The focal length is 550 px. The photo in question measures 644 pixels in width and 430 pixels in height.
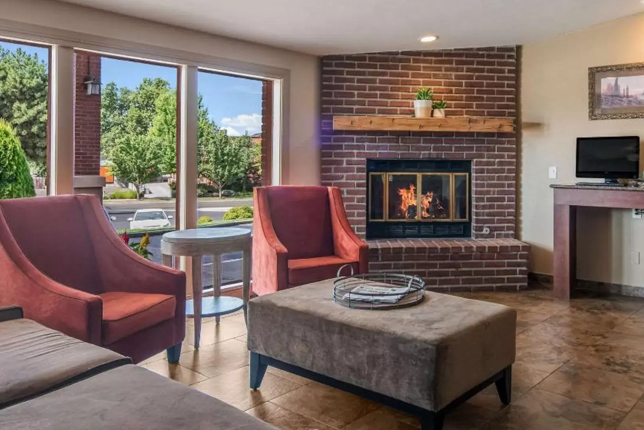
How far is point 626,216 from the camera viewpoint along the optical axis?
448cm

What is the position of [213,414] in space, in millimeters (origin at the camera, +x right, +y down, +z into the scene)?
(-260, 500, 1433)

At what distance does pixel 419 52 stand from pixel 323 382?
154 inches

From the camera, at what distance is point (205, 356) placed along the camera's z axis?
3365 millimetres

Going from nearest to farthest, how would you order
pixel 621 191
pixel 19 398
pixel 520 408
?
pixel 19 398 → pixel 520 408 → pixel 621 191

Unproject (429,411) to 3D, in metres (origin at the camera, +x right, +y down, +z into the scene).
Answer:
(0.40, 0.73, 2.00)

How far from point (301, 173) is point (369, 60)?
129 centimetres

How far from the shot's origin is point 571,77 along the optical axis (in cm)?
478

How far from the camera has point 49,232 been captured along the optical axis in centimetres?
313

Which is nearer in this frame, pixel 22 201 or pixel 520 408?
pixel 520 408

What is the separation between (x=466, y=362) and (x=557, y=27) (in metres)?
3.65

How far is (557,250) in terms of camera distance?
177 inches

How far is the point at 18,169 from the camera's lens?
4012mm

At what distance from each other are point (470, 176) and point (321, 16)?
213 cm

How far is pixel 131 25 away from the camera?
4.38 m

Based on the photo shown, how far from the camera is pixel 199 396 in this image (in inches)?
62.8

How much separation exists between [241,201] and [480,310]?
3196 mm

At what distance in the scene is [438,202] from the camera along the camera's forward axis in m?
5.40

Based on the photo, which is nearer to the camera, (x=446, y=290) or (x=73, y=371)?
(x=73, y=371)

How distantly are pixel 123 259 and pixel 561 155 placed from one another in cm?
377

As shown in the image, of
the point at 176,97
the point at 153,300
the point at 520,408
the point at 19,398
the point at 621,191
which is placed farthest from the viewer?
the point at 176,97

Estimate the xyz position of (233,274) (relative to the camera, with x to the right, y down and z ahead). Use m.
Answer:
(-0.74, 0.53, 5.10)

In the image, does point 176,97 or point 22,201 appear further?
point 176,97
